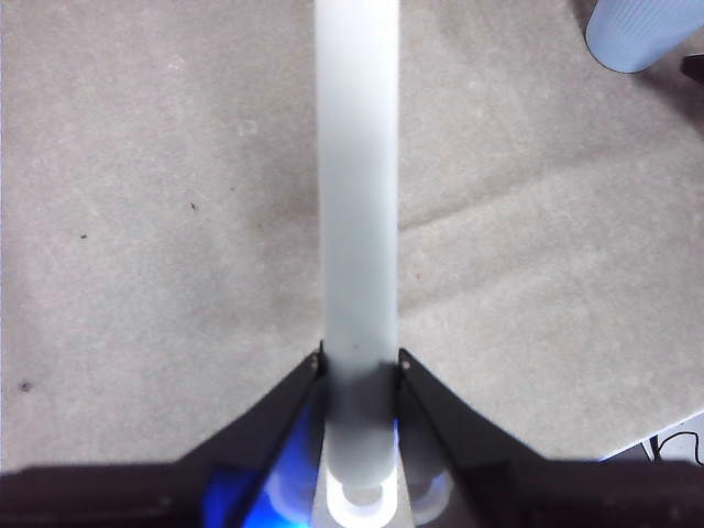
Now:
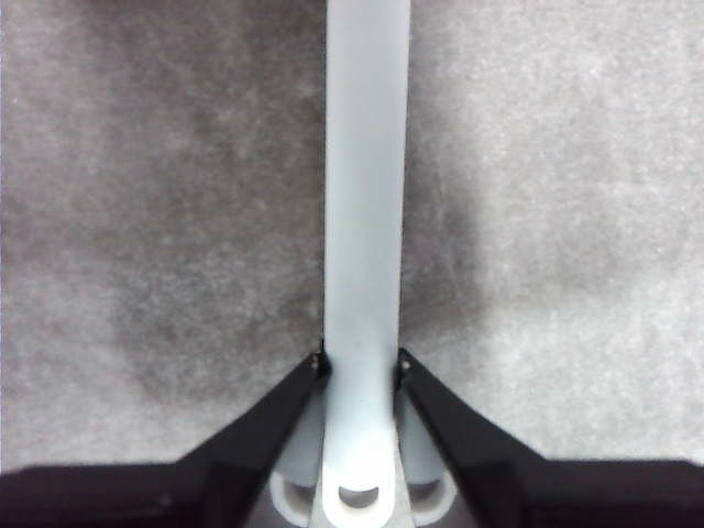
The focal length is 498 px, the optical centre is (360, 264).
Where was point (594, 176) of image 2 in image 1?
[492, 153]
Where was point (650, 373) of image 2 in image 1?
[545, 226]
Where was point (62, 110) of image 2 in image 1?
[290, 173]
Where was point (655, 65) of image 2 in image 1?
[506, 106]
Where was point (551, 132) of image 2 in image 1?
[468, 141]
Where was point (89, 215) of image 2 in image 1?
[304, 205]
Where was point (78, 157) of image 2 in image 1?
[297, 187]
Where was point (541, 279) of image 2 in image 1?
[481, 196]
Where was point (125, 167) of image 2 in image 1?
[313, 187]
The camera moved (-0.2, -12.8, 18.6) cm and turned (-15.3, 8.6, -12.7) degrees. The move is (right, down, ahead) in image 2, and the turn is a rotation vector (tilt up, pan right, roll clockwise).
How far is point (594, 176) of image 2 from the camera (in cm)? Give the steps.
Match in image 1: (492, 153)
Lens distortion: small
Without the rotation = (492, 153) rotated by (15.3, -8.6, 12.7) degrees = (461, 35)
Shift in y = 35 - 176 = -141 px
Pixels from centre = 35 - 264 = -229 px
Depth = (focal length × move down - pixels from centre × move ahead) / shift = (498 × (-12.8) - (-229) × 18.6) / (-141) = (-6374.4 - (-4259.4)) / (-141) = -2115 / (-141) = 15.0 cm
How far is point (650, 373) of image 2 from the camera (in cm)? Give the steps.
Match in image 1: (545, 226)
Lens distortion: small
Without the rotation = (545, 226) rotated by (15.3, -8.6, 12.7) degrees = (489, 127)
Shift in y = 127 - 373 = -246 px
Pixels from centre = 127 - 264 = -137 px
Depth = (focal length × move down - pixels from centre × move ahead) / shift = (498 × (-12.8) - (-137) × 18.6) / (-246) = (-6374.4 - (-2548.2)) / (-246) = -3826.2 / (-246) = 15.6 cm
